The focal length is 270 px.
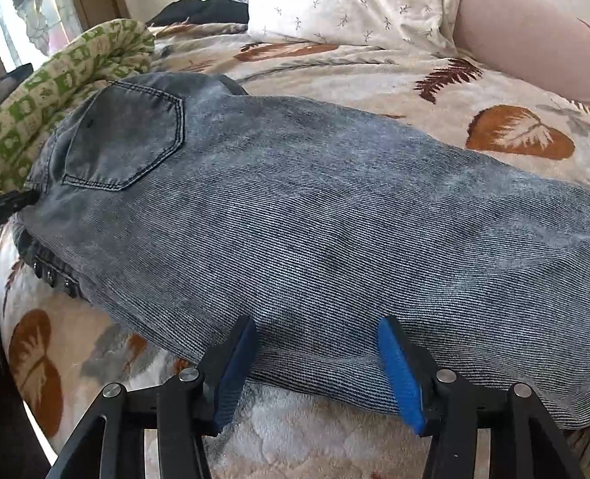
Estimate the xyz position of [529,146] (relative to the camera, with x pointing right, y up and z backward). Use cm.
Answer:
(21.6, 9.2, -17.5)

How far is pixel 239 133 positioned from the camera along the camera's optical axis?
0.553 ft

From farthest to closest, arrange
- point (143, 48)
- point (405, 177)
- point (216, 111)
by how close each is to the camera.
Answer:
point (143, 48), point (216, 111), point (405, 177)

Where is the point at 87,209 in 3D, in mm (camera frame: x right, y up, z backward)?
(-153, 24, -158)

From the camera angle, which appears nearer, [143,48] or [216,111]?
[216,111]

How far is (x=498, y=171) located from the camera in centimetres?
13.2

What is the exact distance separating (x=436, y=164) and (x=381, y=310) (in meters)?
0.093

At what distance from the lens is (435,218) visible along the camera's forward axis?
0.120 meters

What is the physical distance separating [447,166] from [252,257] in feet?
0.392

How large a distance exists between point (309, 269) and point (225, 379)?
59 millimetres

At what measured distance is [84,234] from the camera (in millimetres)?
147

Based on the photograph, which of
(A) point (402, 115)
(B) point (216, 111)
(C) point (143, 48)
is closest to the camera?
(B) point (216, 111)

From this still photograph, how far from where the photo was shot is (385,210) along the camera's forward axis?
0.413ft

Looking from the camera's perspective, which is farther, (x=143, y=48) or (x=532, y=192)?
(x=143, y=48)

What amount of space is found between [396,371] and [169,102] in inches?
9.55

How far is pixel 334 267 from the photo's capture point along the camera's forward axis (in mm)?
116

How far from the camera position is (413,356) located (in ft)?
0.253

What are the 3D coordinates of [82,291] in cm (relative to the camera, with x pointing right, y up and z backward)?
(-13.3, -3.0, -13.1)

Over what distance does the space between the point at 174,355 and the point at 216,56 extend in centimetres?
48.8

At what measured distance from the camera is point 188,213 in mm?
142

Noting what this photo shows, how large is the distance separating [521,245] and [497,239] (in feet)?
0.050

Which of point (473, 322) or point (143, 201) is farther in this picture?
point (143, 201)

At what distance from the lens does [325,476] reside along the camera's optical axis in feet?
0.252
